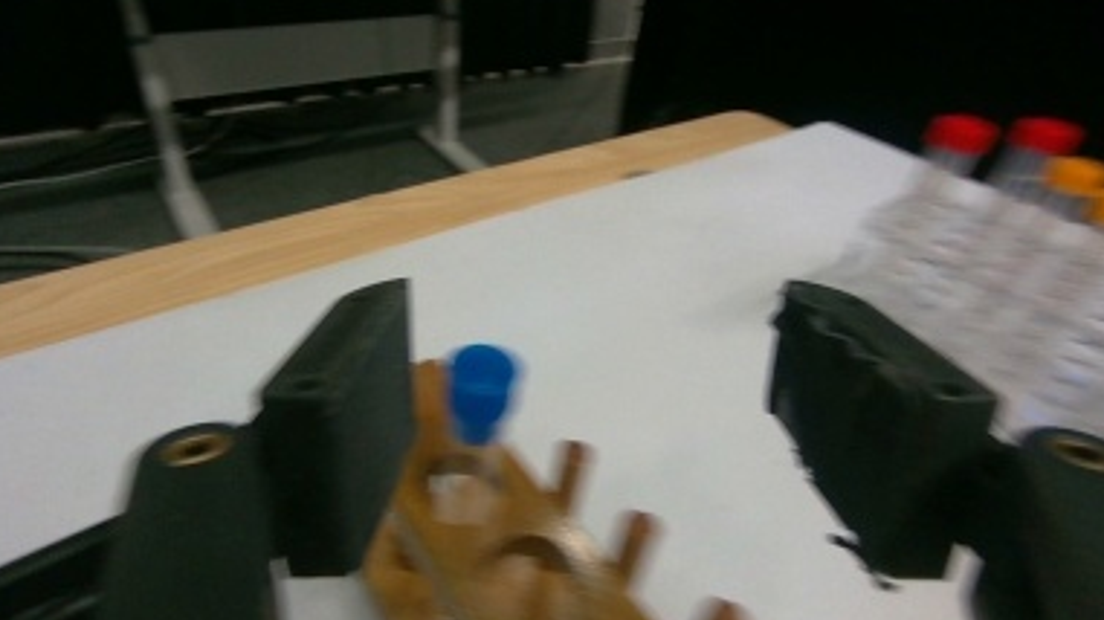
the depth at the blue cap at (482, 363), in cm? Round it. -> 14cm.
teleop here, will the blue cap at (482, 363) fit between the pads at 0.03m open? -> Yes.
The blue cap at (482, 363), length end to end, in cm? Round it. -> 2cm.
